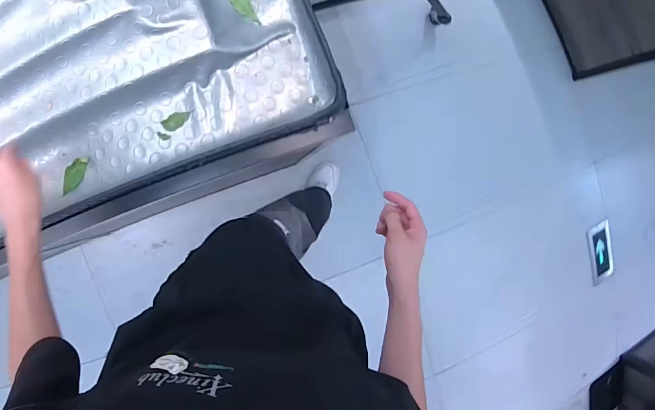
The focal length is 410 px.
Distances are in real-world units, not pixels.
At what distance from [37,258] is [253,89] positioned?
419mm

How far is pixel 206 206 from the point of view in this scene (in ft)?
5.28

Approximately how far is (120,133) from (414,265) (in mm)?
505

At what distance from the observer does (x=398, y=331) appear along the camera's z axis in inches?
21.29

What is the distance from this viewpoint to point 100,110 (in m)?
0.59

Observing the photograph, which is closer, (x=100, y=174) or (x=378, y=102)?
(x=100, y=174)

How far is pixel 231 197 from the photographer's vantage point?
1601 mm

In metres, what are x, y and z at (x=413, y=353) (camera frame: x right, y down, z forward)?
(0.121, 0.196, 0.524)

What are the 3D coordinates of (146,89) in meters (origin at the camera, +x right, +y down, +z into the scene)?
(-0.284, -0.191, 0.601)

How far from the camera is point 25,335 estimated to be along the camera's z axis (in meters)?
0.37

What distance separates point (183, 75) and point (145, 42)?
83 mm

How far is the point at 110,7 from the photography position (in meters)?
0.51

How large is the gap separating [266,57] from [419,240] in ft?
1.24

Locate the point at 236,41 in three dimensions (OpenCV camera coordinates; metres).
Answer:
(-0.139, -0.267, 0.619)

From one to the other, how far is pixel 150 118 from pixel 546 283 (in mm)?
1925

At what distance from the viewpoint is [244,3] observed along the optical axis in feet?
2.08

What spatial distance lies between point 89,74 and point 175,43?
14.8cm

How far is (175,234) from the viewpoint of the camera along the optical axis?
1.59 metres

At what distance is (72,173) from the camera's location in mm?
597

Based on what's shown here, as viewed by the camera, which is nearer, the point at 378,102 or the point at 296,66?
the point at 296,66
